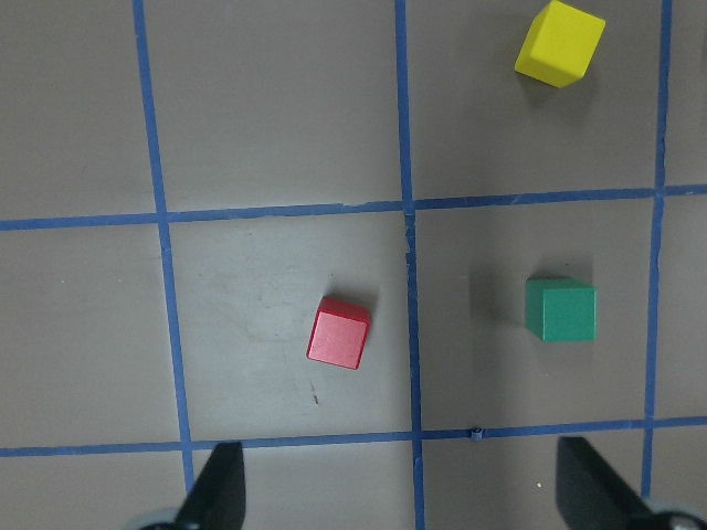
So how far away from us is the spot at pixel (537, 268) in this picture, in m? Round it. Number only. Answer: 0.50
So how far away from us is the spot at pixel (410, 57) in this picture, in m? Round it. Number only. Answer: 0.47
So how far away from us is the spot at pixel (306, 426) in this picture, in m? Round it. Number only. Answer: 0.53
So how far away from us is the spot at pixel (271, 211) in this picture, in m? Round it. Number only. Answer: 0.50
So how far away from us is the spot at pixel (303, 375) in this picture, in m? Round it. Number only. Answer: 0.52
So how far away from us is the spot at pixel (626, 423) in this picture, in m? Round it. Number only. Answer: 0.53
